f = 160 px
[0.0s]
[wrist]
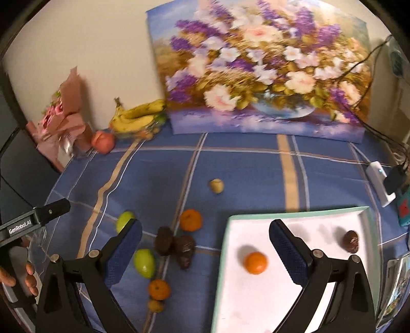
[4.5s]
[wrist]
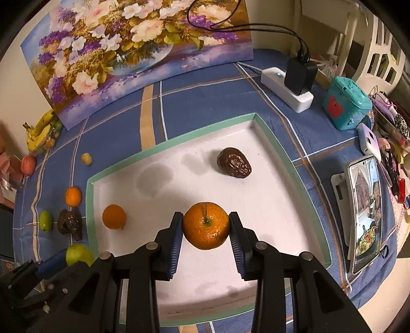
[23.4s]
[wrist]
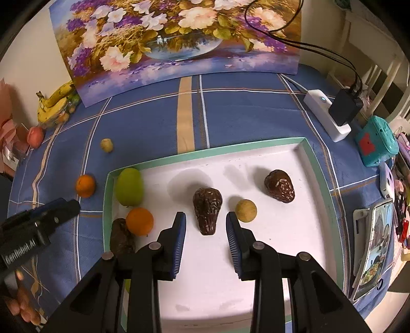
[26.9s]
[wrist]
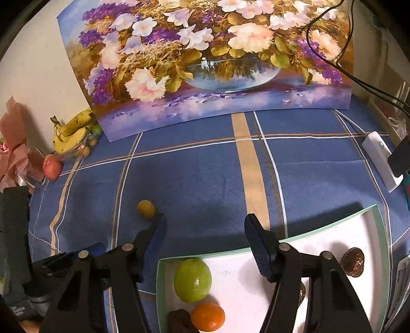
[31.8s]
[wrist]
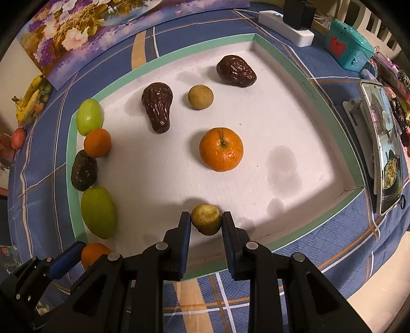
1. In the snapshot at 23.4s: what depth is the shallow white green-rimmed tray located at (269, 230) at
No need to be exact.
17 cm
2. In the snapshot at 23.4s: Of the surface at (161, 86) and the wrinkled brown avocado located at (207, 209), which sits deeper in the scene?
the surface at (161, 86)
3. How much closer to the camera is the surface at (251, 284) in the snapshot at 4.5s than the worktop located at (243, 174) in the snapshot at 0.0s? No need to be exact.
16 cm
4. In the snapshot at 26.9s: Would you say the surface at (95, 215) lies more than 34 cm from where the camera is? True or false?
false
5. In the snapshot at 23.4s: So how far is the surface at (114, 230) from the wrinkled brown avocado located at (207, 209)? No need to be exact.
12 cm
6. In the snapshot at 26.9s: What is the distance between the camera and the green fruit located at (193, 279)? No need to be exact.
12 cm
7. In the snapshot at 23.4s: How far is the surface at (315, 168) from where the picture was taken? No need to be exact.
18 cm
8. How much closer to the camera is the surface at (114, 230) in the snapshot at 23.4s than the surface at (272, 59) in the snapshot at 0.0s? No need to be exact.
9 cm
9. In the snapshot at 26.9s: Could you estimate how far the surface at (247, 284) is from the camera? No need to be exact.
14 cm
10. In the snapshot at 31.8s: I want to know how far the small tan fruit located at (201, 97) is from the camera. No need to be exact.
14 cm
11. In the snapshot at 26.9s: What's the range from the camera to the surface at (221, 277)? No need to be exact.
15 cm
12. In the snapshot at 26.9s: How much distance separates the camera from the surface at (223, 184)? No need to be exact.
20 cm
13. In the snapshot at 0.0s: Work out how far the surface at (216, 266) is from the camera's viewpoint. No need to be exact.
22 cm
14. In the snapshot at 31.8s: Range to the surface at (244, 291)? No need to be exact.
11 cm
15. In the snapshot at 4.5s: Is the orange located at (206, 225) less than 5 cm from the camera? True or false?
false
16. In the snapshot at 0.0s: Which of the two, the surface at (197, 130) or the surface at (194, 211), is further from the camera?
the surface at (197, 130)
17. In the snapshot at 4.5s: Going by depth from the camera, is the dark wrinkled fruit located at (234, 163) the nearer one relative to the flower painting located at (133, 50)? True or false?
true
